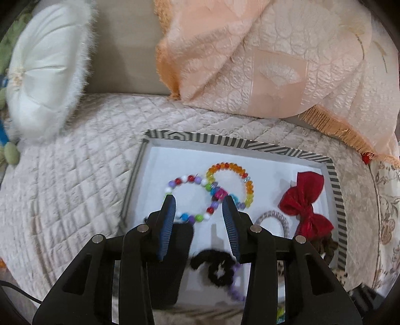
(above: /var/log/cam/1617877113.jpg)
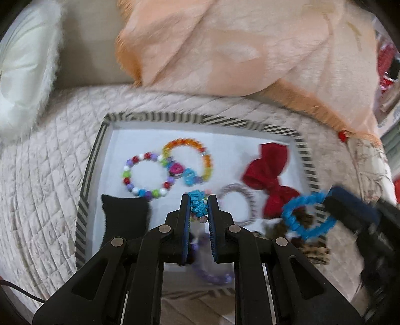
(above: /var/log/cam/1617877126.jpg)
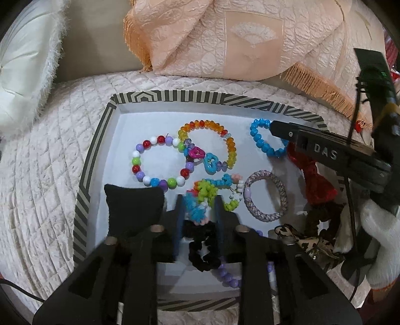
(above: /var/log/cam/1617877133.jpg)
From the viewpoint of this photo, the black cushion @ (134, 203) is 12 cm away.
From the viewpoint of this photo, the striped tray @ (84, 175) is 12 cm away.
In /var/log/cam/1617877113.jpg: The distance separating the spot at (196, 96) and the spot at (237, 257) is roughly 28 cm.
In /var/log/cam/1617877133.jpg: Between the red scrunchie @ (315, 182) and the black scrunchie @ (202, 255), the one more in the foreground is the black scrunchie.
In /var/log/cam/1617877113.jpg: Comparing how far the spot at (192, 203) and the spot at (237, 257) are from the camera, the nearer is the spot at (237, 257).
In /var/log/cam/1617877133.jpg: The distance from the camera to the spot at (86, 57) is 23 cm.
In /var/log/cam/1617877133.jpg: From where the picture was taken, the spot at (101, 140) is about 15 cm away.
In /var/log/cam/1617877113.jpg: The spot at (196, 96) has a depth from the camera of 28 cm.
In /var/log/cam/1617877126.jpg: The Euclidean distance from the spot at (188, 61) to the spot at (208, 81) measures 6 cm.
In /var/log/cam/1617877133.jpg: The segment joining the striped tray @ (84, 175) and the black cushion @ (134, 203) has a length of 6 cm.
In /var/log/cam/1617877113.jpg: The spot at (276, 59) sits 19 cm from the camera.
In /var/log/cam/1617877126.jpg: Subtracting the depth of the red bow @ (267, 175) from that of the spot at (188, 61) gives 4 cm.
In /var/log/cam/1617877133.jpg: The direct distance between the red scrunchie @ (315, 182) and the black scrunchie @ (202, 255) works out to 15 cm.
